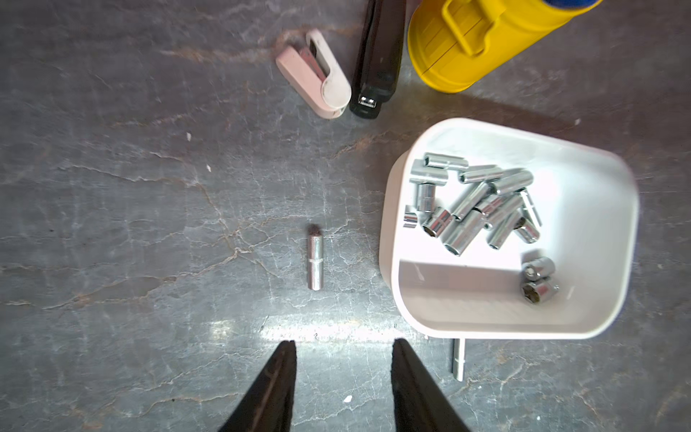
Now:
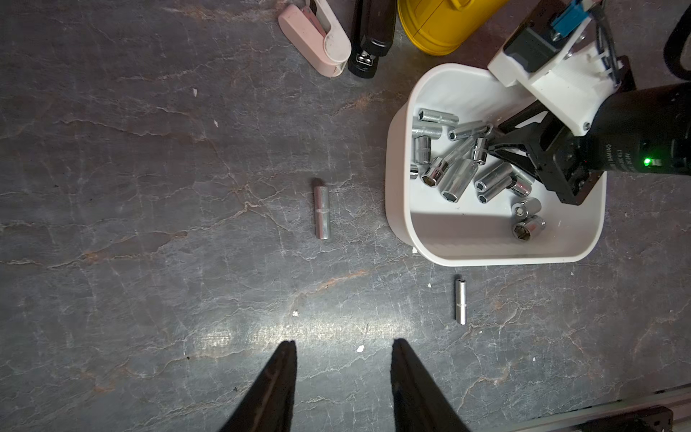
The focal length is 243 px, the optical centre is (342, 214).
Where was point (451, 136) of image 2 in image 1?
[462, 179]
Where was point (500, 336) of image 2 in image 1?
[501, 392]
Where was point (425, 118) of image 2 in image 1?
[431, 164]
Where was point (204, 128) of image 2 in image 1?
[197, 173]
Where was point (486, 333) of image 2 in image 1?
[485, 389]
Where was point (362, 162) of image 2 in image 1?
[359, 208]
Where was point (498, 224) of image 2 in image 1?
[504, 280]
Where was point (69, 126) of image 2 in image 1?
[65, 172]
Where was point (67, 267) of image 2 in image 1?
[61, 309]
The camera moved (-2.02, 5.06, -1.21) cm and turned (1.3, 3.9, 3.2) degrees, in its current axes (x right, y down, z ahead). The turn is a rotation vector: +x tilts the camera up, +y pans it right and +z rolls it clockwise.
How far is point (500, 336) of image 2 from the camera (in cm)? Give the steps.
In image 1: (501, 392)
Lens distortion: small, but non-square pixels can throw off triangulation
Depth by eye ≈ 31.0 cm
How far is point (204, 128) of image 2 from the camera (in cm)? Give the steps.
In image 1: (197, 173)
Lens distortion: small
Without the rotation = (197, 173) rotated by (-1.3, -3.9, -3.2) degrees = (172, 186)
Shift in y = 186 − 128 = 58 px
Pixels from centre = 186 − 214 = -28 px
Depth = (focal length × move down − pixels from centre × move ahead) / shift = (243 × 5.06 − (-28) × (-1.21)) / 58 = (1229.58 − 33.88) / 58 = 1195.7 / 58 = 20.6 cm
